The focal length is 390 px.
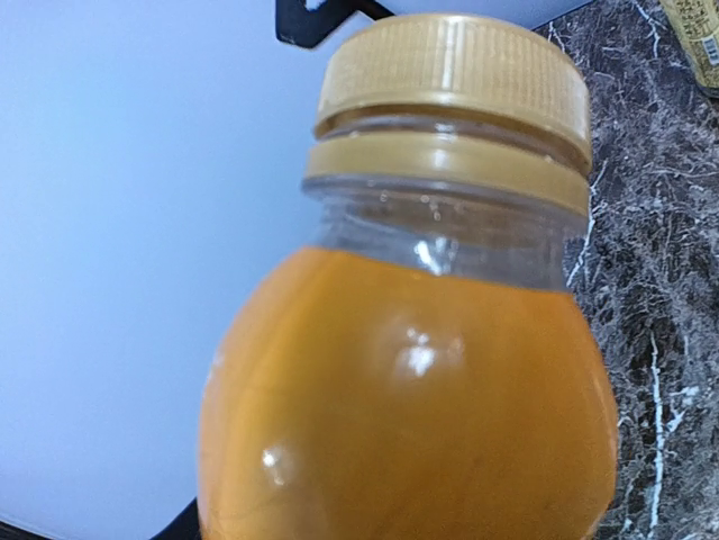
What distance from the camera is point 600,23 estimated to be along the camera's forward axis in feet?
1.429

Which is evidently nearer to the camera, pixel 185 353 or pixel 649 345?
pixel 649 345

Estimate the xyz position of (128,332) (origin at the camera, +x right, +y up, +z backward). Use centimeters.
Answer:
(-33.1, -9.1, -50.5)

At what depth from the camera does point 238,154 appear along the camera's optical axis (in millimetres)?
599

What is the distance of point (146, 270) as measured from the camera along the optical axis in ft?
1.716

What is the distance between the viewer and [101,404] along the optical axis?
0.475 meters

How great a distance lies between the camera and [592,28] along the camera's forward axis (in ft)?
1.473

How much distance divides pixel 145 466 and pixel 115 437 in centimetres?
6.8

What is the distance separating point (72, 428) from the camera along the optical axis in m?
0.447

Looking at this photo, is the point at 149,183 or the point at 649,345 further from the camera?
the point at 149,183

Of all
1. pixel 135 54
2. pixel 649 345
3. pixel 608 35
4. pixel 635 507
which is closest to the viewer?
pixel 635 507

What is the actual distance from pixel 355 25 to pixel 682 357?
0.831 metres

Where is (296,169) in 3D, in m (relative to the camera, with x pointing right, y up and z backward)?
(-0.094, 0.176, -0.647)

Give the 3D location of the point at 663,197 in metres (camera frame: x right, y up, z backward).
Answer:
(0.326, 0.077, -0.304)

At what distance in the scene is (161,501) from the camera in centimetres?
50.2

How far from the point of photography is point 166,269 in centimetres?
53.8

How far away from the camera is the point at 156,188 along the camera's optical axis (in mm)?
533

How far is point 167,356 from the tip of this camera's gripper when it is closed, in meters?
0.527

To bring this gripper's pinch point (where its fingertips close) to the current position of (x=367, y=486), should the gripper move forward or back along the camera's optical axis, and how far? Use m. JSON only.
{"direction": "back", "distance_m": 0.043}

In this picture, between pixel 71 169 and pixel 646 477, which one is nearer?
pixel 646 477

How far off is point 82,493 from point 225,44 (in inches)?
31.47

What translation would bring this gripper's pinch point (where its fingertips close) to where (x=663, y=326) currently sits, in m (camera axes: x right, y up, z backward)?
(0.284, 0.003, -0.177)

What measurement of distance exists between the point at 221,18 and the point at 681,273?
2.580 feet

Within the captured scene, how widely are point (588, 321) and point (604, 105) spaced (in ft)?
0.959

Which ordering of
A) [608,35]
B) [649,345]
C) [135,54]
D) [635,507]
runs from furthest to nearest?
[135,54] > [608,35] > [649,345] > [635,507]

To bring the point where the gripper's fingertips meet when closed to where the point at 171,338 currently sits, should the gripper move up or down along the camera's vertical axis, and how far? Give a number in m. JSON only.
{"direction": "down", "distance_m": 0.047}

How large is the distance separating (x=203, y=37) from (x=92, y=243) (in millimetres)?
402
